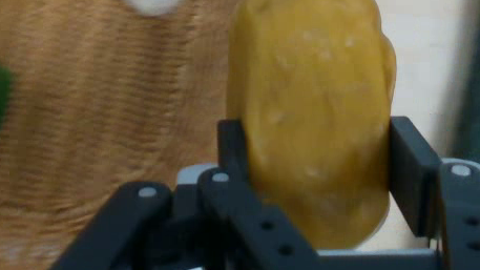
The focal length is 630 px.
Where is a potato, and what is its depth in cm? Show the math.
Pixel: (311, 104)
Opposite edges: (227, 107), (390, 115)
Size in pixels = √((390 - 227)² + (115 - 107)²) = 163 px
Real size ≈ 5.0 cm
Depth = focal length × real size / size in pixels = 630 × 5.0 / 163 = 19.3 cm
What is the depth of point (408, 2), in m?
0.423
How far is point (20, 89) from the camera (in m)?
0.407
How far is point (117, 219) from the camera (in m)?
0.130
